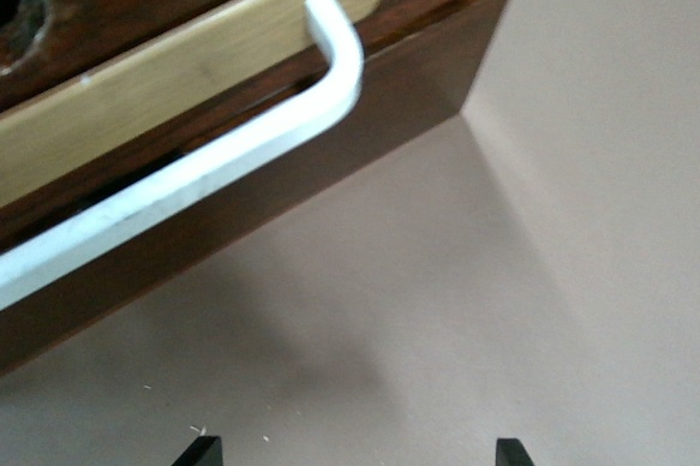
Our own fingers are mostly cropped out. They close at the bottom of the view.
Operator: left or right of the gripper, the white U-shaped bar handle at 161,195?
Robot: left
